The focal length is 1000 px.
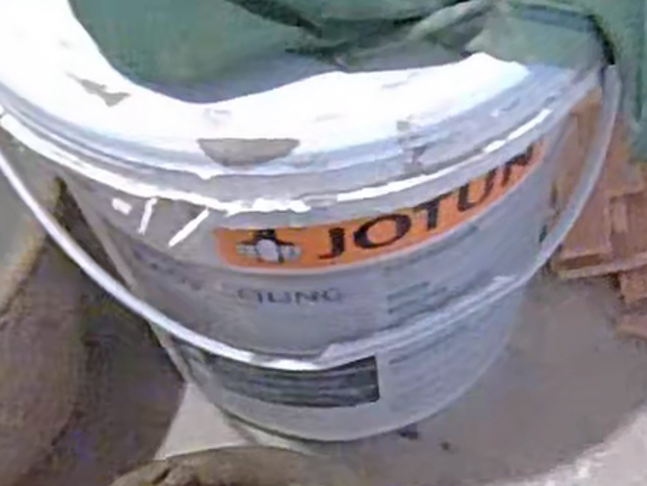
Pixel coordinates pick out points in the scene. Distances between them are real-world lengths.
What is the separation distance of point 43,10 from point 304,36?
11.9cm

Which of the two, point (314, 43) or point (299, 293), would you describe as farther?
point (299, 293)

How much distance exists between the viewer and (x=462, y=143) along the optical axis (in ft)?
1.19

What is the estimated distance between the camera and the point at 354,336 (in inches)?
19.40

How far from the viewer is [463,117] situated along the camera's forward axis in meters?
0.35

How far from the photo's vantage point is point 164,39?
36.4cm

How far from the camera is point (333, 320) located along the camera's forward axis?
1.571 ft

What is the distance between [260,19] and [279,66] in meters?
0.02

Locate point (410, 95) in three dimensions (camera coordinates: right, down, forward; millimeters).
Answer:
(32, -54, 358)

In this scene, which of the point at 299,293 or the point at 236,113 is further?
the point at 299,293

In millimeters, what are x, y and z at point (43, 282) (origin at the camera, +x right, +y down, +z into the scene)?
(-178, 24, 651)

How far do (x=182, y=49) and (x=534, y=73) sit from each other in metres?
0.13

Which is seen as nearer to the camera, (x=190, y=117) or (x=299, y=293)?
(x=190, y=117)

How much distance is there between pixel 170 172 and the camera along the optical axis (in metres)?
0.37

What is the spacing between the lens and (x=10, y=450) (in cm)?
65.5

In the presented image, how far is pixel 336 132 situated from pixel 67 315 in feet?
1.19

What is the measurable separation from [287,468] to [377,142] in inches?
7.27

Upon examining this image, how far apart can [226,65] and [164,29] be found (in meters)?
0.03

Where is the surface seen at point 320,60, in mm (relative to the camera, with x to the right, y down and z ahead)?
(-1, -69, 373)

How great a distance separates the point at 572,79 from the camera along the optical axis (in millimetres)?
379

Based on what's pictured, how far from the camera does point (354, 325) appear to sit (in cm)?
48.6
